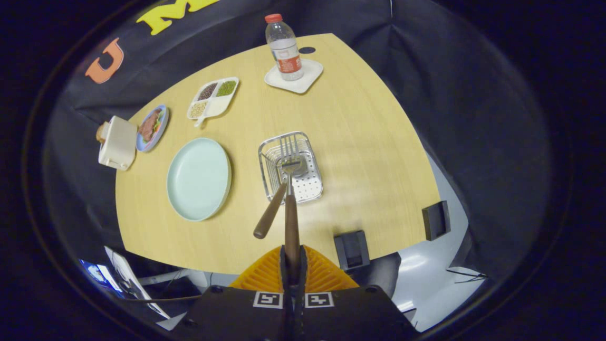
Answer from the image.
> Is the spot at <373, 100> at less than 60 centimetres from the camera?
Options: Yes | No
Yes
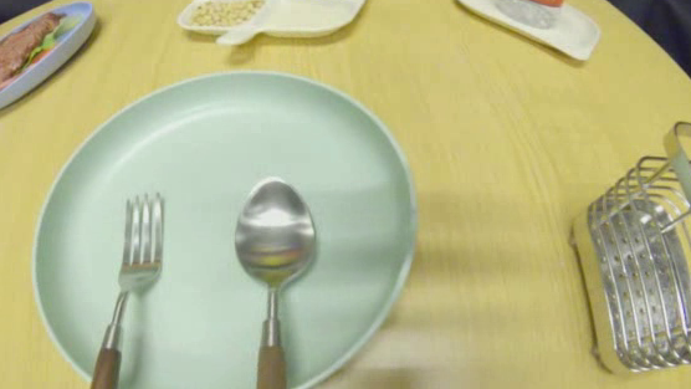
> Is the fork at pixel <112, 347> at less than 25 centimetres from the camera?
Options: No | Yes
Yes
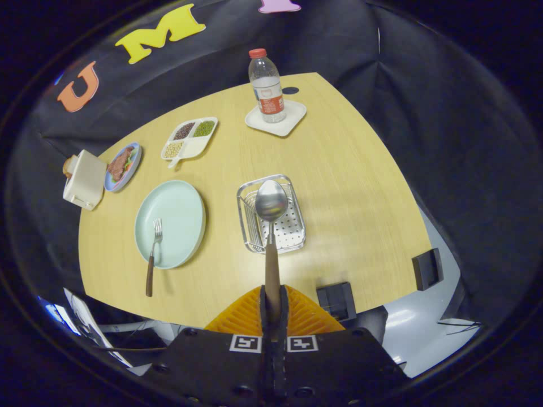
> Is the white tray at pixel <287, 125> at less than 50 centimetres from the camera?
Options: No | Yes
Yes
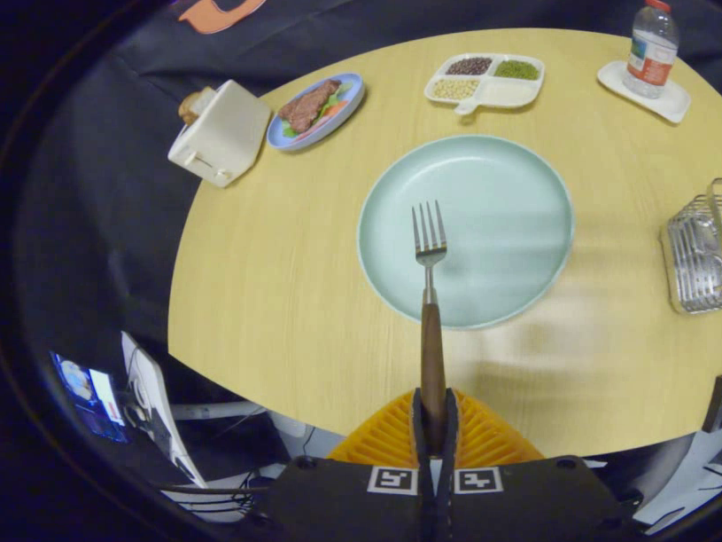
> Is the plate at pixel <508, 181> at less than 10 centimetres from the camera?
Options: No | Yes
No
